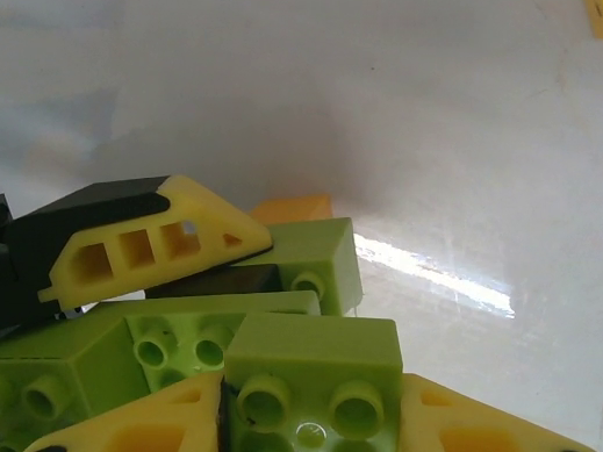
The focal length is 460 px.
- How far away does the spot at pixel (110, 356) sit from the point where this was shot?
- approximately 10.6 centimeters
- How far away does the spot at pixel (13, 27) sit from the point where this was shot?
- approximately 21.2 centimeters
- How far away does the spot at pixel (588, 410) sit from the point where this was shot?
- approximately 20.6 centimeters
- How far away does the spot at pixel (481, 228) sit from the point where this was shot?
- approximately 18.9 centimeters
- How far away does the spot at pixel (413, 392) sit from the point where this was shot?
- approximately 8.2 centimeters
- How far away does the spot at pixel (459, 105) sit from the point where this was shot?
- approximately 17.4 centimeters
